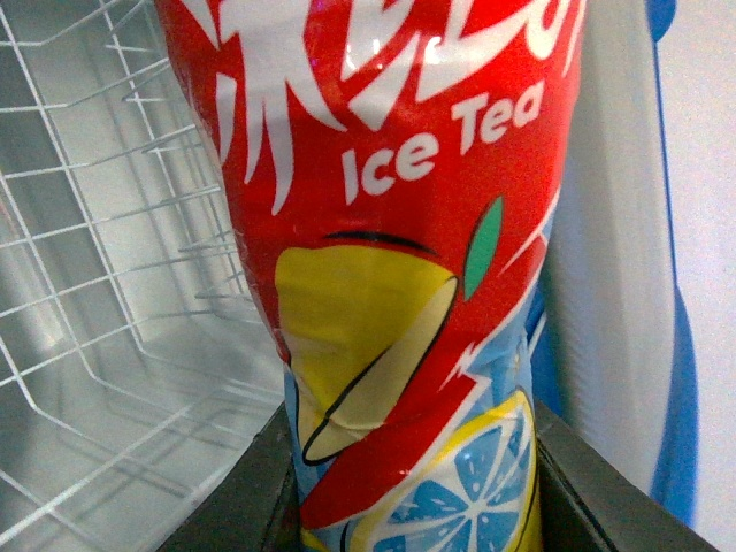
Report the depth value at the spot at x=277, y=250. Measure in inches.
It's about 2.4in away.

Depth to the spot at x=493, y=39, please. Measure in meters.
Somewhere near 0.054m.

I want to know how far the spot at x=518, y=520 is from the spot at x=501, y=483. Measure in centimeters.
approx 0.9cm

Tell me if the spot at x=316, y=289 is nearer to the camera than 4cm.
Nope

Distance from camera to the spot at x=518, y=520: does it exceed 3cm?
Yep

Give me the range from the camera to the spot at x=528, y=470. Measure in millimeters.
I'd say 71mm.

